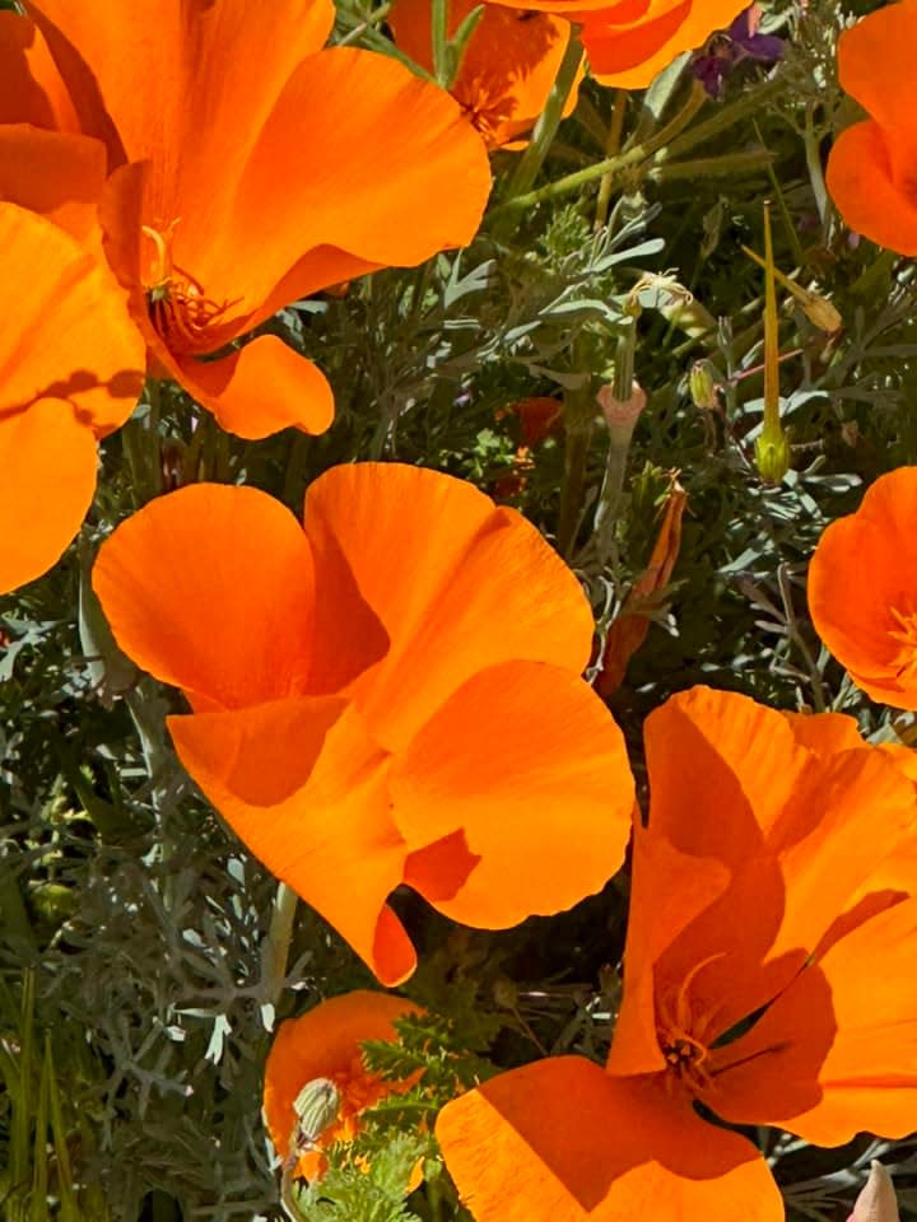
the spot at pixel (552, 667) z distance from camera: 10 inches
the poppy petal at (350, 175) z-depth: 11 inches
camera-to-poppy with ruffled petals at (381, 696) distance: 10 inches
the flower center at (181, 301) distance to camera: 11 inches
